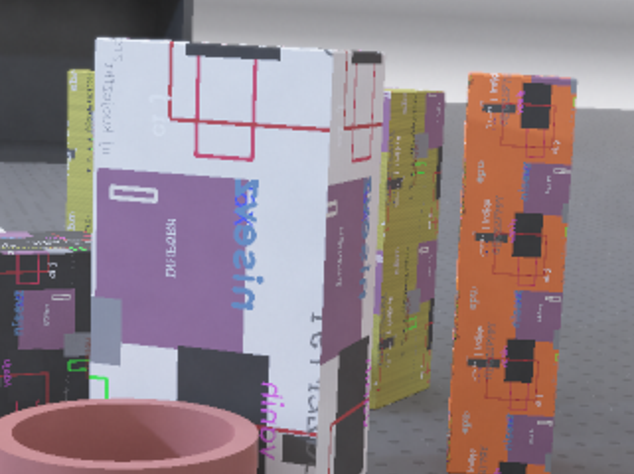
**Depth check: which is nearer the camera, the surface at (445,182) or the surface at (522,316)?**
surface at (522,316)

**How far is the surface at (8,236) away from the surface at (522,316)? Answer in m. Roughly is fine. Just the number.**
0.27

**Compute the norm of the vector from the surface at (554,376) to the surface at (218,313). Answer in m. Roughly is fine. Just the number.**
0.16

